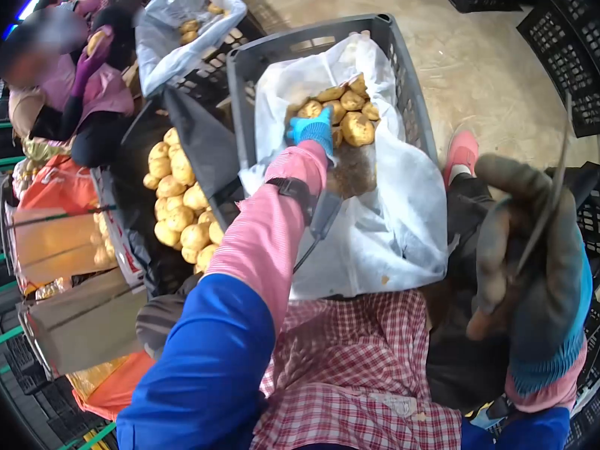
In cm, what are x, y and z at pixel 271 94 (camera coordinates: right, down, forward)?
(-6.0, -26.6, 41.3)

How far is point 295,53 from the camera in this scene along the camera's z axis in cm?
38.9

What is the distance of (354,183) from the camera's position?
0.59 m

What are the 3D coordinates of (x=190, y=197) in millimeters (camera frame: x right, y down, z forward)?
(-297, -73, 571)

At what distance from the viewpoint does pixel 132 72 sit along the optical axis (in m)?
0.79

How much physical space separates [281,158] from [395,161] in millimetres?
190

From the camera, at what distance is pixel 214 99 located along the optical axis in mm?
633

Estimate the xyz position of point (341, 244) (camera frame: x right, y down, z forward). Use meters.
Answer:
(0.075, 0.036, 0.415)

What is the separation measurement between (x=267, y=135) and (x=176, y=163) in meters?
0.26

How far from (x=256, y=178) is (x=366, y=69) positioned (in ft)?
0.89

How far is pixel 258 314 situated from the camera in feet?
0.66

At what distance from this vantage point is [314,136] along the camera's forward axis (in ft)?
1.27

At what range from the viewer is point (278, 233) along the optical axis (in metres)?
0.27

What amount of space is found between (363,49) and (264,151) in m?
0.28

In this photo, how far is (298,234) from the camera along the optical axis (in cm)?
28.3

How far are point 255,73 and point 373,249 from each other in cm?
42.7

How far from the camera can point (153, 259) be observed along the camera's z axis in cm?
55.6
